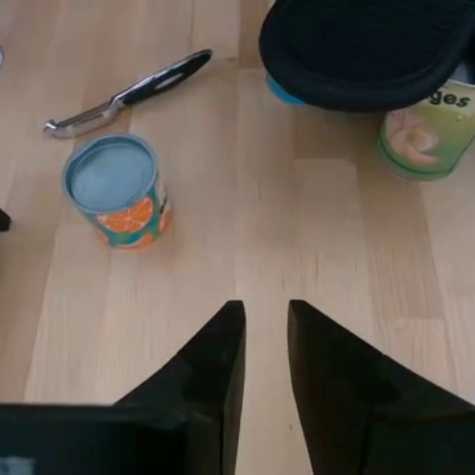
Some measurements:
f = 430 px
Estimate the distance between the fingertips and the green-labelled can near [429, 128]. (Unit: meters) Just the number.
0.234
